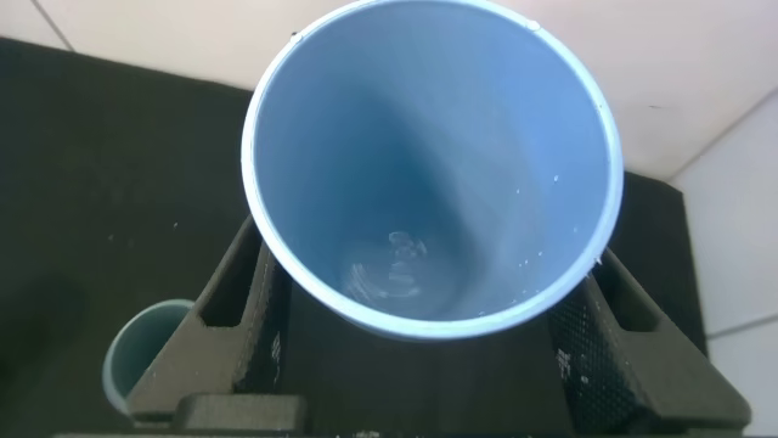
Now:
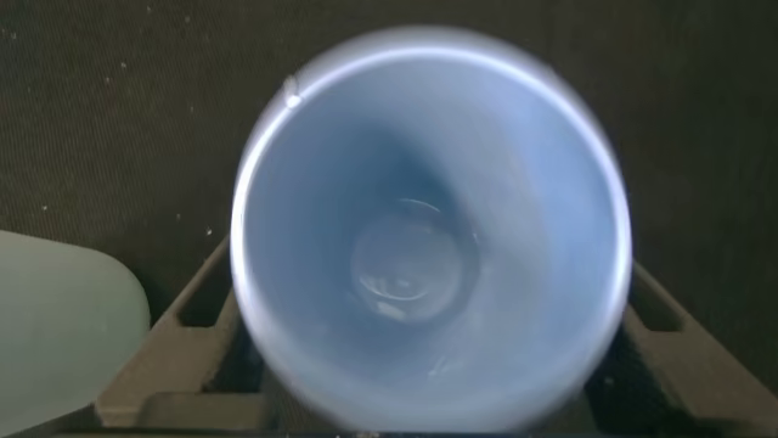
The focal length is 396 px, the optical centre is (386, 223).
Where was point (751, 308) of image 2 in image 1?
[537, 359]
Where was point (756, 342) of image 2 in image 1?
[540, 375]
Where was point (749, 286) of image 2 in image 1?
[536, 348]
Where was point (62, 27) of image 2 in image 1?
[201, 222]
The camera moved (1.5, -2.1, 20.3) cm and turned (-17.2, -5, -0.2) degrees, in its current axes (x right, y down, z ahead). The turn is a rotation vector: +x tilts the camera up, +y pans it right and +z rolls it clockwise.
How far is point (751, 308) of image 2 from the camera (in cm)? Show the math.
Same point in image 1: (537, 359)
Lens distortion: small
Without the rotation = (537, 359) rotated by (17.2, 5, 0.2) degrees = (568, 238)
Parallax in x = 568 - 751 = -183 px
Pixels from centre = 568 - 386 = 182 px
Depth = (focal length · move right - pixels from centre · move ahead) / parallax = (396 · 1.5 - 182 · 20.3) / (-183) = (594 - 3694.6) / (-183) = -3100.6 / (-183) = 16.9 cm
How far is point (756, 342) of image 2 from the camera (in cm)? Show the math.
Same point in image 1: (540, 375)
Lens distortion: small
Without the rotation = (540, 375) rotated by (17.2, 5, 0.2) degrees = (569, 253)
Parallax in x = 569 - 756 = -187 px
Pixels from centre = 569 - 386 = 183 px
Depth = (focal length · move right - pixels from centre · move ahead) / parallax = (396 · 1.5 - 183 · 20.3) / (-187) = (594 - 3714.9) / (-187) = -3120.9 / (-187) = 16.7 cm
